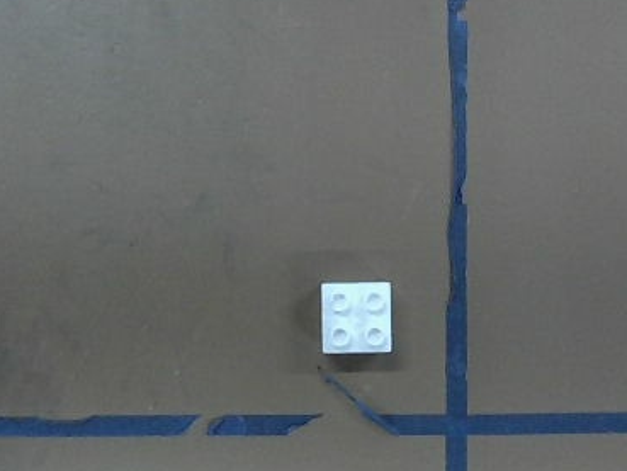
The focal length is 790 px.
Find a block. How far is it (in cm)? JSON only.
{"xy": [355, 310], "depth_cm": 35.9}
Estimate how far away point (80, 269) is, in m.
0.380
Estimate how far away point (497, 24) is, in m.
0.385
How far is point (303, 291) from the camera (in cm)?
38.0
